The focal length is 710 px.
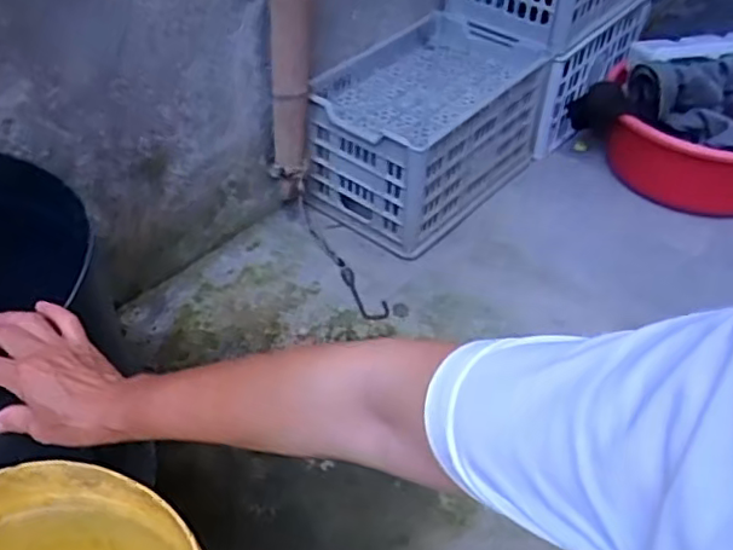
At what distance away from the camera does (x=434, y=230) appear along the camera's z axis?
4.422 feet

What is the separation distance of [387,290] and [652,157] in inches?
23.11

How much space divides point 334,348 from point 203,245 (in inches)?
36.40

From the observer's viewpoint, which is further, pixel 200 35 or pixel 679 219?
pixel 679 219

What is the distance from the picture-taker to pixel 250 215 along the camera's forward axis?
132.3 cm

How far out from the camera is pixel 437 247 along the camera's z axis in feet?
4.431

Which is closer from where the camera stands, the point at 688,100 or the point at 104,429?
the point at 104,429

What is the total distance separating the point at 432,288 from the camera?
4.264 feet

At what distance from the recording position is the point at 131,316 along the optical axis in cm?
116.6

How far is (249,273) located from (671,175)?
2.772 ft

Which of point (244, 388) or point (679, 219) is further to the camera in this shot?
point (679, 219)

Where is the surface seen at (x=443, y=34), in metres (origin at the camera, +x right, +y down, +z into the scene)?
(0.159, -0.497, 1.493)

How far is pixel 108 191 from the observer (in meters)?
1.062

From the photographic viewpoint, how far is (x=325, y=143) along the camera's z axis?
51.53 inches

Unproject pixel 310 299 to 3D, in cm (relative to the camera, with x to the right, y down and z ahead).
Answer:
(-10.0, 4.4, 124.3)

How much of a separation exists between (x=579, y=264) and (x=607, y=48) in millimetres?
489

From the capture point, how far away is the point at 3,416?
1.741ft

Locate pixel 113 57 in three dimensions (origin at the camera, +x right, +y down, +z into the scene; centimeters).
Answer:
(-34.3, -29.3, 96.5)

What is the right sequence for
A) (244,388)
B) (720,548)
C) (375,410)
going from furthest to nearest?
(244,388), (375,410), (720,548)

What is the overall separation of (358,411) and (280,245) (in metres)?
0.964

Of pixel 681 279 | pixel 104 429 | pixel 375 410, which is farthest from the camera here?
pixel 681 279

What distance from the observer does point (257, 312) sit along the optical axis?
1205 millimetres

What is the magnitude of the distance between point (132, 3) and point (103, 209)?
11.94 inches
